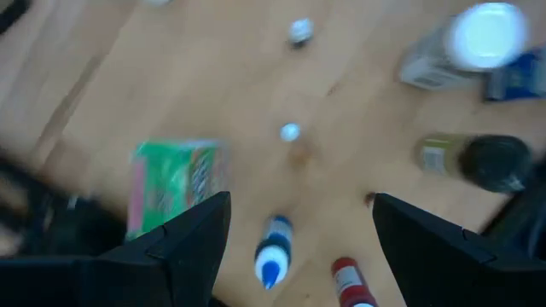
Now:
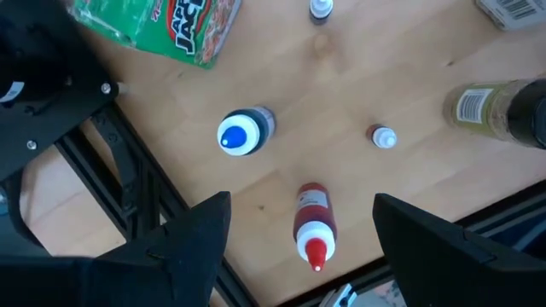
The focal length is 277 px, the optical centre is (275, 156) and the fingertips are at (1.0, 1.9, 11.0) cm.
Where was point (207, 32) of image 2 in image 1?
[213, 188]
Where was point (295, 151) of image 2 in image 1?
[315, 239]
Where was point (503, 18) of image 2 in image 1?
[424, 86]
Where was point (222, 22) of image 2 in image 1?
[220, 173]
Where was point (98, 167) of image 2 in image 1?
out of view
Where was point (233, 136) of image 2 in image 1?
[270, 274]
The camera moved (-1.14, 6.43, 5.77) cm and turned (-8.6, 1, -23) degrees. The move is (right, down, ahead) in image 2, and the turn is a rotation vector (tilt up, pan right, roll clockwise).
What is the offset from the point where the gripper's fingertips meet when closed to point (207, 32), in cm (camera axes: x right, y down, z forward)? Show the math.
Same point in image 1: (213, 188)
Lens distortion: small
Without the rotation = (213, 188) rotated by (8.6, -1, 23) degrees = (209, 120)
Parallax in y = 120 - 32 = 88 px
Pixels from centre = 120 - 156 = -36 px
Depth = (focal length * move down - pixels from centre * move ahead) / parallax = (277 * 6.43 - (-36) * 5.77) / 88 = (1781.11 - (-207.72)) / 88 = 1988.83 / 88 = 22.6 cm
Right of the camera = (x - centre x) * depth / focal length = (207 - 275) * 22.6 / 277 = -5.5 cm
Down from the camera = (y - centre y) * depth / focal length = (32 - 156) * 22.6 / 277 = -10.1 cm
From the fingertips = (right, down, depth) - fingertips = (-5.5, -10.1, 22.6) - (1.0, 1.9, 11.0) = (-6.5, -12.0, 11.6) cm
Between the fingers? no
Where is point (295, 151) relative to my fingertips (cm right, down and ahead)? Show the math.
Same point in image 1: (315, 239)
Lens distortion: small
Without the rotation = (315, 239) rotated by (8.6, -1, 23) degrees = (283, 204)
Parallax in y = 204 - 151 = 53 px
Pixels from centre = 204 - 156 = 48 px
Depth = (focal length * move down - pixels from centre * move ahead) / parallax = (277 * 6.43 - 48 * 5.77) / 53 = (1781.11 - 276.96) / 53 = 1504.15 / 53 = 28.4 cm
Right of the camera = (x - centre x) * depth / focal length = (295 - 275) * 28.4 / 277 = 2.1 cm
Down from the camera = (y - centre y) * depth / focal length = (151 - 156) * 28.4 / 277 = -0.5 cm
From the fingertips = (right, down, depth) - fingertips = (2.1, -0.5, 28.4) - (1.0, 1.9, 11.0) = (1.1, -2.4, 17.4) cm
Between the fingers? no
